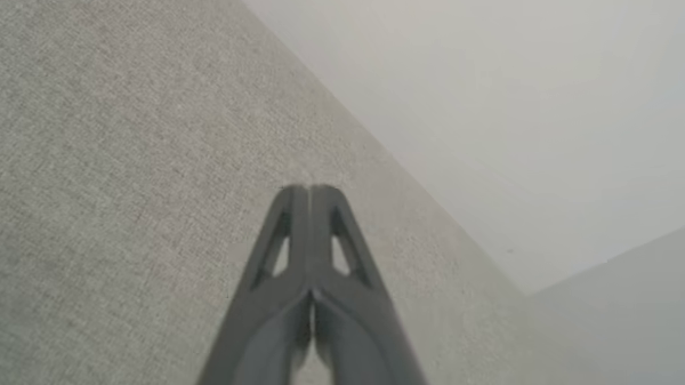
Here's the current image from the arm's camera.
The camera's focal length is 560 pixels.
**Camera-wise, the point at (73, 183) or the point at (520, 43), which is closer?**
The point at (73, 183)

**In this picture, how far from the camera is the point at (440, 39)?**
24.6 in

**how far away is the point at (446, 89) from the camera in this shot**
26.5 in

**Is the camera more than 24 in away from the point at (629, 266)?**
Yes

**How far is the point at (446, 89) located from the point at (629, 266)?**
16.7 in

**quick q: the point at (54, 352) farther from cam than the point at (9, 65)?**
No

